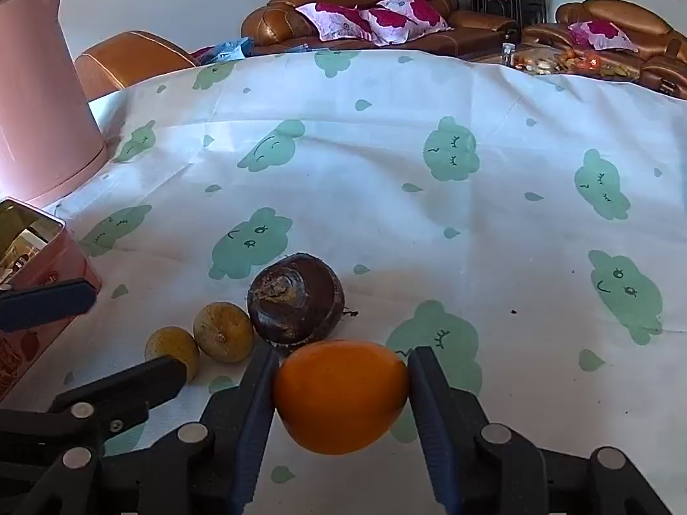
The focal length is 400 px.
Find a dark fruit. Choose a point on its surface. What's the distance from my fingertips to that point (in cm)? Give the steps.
Where the fingertips would meet: at (344, 364), depth ≈ 12.9 cm
Dark fruit: at (294, 304), depth ≈ 16.4 cm
Forward = object depth - fingertip depth = 16.4 - 12.9 = 3.5 cm
Right of the fingertips ≈ -2.0 cm
Down from the fingertips ≈ -1.6 cm
Distance = sqrt(forward^2 + right^2 + down^2) = sqrt(3.5^2 + (-2.0)^2 + (-1.6)^2) = 4.3 cm
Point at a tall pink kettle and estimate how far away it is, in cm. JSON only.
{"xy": [31, 116], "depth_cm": 27.6}
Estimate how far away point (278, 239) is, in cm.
23.3
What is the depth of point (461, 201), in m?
0.243
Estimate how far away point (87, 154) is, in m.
0.345
